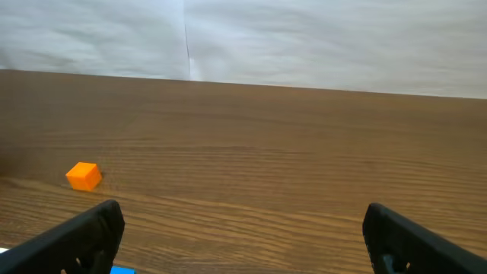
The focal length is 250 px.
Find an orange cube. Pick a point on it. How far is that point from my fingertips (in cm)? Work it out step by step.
Where the fingertips would meet: at (243, 216), depth: about 9.9 cm
Orange cube: at (84, 176), depth: about 31.7 cm
Ahead = object depth - fingertip depth = 31.7 - 9.9 = 21.8 cm
Right of the fingertips: about -20.3 cm
Down from the fingertips: about 1.7 cm
Distance = sqrt(ahead^2 + right^2 + down^2) = sqrt(21.8^2 + (-20.3)^2 + 1.7^2) = 29.8 cm
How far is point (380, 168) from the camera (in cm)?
37.0
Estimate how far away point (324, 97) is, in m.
0.566
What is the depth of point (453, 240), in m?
0.273
